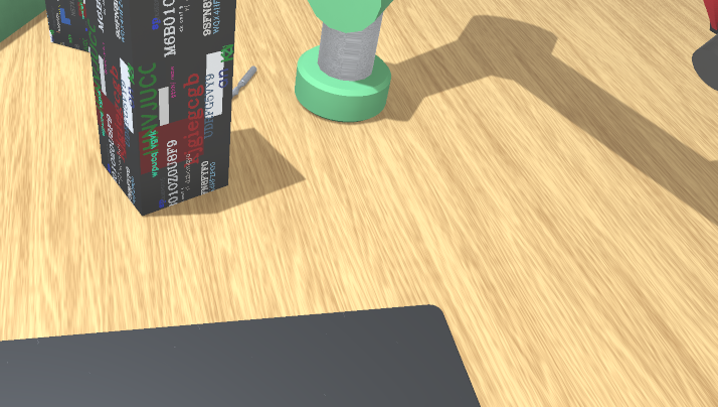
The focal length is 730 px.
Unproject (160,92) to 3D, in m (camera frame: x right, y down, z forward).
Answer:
(-0.130, -0.073, 0.478)

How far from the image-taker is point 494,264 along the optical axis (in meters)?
0.556

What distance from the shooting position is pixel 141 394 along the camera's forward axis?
415 mm

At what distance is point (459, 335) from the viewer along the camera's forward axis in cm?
49.9

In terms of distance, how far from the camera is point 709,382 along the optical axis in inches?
19.78

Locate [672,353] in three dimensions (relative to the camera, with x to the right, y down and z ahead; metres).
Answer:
(0.220, 0.105, 0.517)

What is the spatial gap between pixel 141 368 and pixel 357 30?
32.3 cm

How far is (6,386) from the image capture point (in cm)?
40.5

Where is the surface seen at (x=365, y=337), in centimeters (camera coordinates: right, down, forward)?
(0.4, 8.6, 47.0)

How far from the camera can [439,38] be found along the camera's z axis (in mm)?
811

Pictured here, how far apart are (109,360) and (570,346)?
304 mm

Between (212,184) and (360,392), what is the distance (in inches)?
8.36

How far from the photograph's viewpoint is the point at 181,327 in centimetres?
45.3

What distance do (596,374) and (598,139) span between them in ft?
0.942

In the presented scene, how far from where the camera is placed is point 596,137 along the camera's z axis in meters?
0.710

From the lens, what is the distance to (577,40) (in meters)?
0.858

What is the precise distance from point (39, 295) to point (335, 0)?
1.044ft
